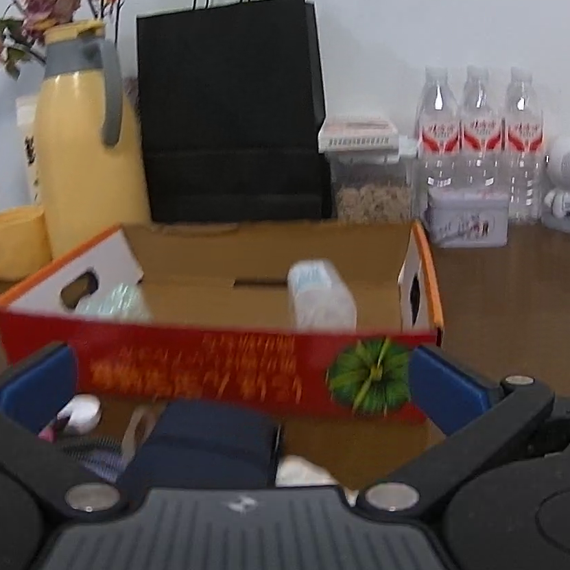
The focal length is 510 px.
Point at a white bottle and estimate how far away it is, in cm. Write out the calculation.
Position in the image: (320, 294)
Opposite edges: (288, 295), (352, 295)
Size in pixels = 352 - 288 = 64 px
Physical size ≈ 4.8 cm
Depth = focal length · physical size / size in pixels = 510 · 4.8 / 64 = 38.2 cm
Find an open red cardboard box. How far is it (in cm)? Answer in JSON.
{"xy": [216, 370], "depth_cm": 32.3}
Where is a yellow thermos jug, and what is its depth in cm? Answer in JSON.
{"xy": [86, 157], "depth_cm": 58.4}
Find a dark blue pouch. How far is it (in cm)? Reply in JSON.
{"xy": [206, 445], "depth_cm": 23.8}
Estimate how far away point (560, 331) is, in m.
0.380
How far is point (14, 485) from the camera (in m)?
0.054
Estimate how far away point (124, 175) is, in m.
0.614
